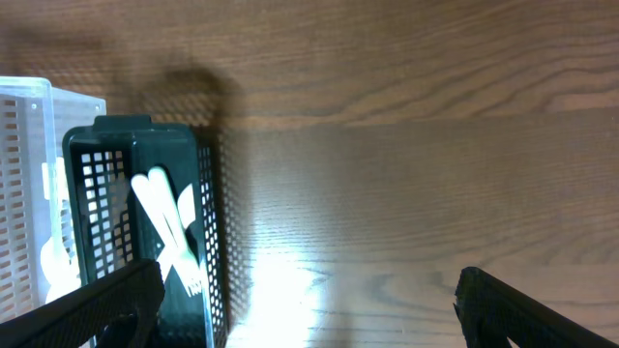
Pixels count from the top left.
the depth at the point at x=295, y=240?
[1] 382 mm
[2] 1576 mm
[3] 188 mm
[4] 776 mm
1
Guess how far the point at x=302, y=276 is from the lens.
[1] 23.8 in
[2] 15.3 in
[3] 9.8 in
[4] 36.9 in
2
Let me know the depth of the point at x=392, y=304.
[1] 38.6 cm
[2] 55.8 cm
1
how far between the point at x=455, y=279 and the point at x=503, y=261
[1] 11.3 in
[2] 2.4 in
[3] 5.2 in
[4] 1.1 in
2
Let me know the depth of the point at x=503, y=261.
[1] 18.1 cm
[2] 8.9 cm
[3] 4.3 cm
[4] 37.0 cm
4
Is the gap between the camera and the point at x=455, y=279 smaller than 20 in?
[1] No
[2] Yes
2
